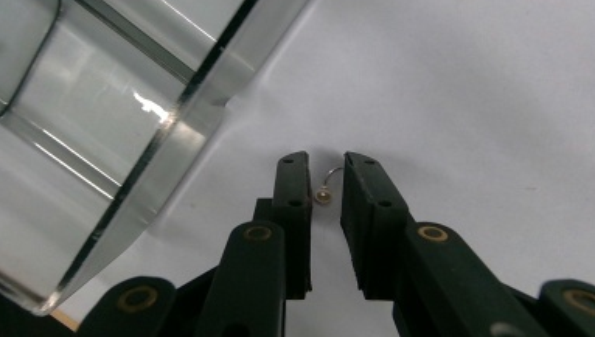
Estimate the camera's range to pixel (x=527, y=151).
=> Pixel (x=527, y=151) is at a depth of 107 mm.
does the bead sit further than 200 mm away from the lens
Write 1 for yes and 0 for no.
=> 0
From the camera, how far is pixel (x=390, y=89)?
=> In camera coordinates, pixel (x=390, y=89) has a depth of 105 mm.
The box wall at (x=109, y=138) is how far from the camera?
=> The picture puts the box wall at (x=109, y=138) at a depth of 112 mm.
